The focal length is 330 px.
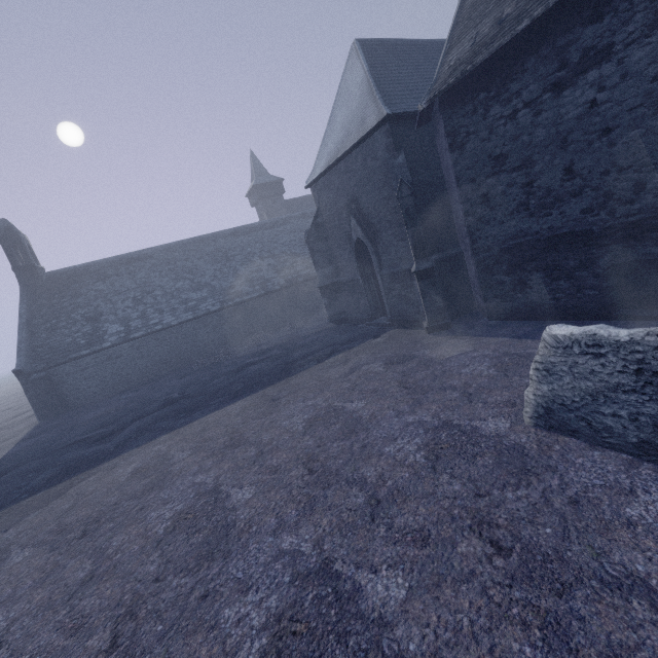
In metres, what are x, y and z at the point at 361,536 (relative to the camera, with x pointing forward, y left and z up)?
(4.36, -0.43, -2.75)

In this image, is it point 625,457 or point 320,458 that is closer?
point 625,457

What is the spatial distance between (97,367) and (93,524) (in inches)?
653

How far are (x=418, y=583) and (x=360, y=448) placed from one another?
9.32ft

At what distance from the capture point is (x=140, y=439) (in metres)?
10.8

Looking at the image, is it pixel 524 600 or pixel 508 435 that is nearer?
pixel 524 600

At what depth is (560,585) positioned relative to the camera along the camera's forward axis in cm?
311

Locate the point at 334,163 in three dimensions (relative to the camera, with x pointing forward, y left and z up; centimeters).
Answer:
(1465, -25, 735)

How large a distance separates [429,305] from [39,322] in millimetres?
23973

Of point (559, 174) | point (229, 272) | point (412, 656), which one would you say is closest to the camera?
point (412, 656)

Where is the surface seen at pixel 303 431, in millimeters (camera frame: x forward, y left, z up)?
(7742, 593, -2407)

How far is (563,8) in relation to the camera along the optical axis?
22.5 ft

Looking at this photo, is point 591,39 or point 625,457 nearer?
point 625,457

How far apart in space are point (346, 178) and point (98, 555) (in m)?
14.5

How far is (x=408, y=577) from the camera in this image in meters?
3.64

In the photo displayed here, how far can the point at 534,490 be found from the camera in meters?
4.20

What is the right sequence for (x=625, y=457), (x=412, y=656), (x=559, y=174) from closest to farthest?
(x=412, y=656)
(x=625, y=457)
(x=559, y=174)

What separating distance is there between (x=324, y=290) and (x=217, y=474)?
1270 cm

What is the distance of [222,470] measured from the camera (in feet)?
23.5

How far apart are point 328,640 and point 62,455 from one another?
12730 millimetres

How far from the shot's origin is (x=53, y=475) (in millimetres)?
10078

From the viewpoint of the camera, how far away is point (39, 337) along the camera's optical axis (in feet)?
66.5

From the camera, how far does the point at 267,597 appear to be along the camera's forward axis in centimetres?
393
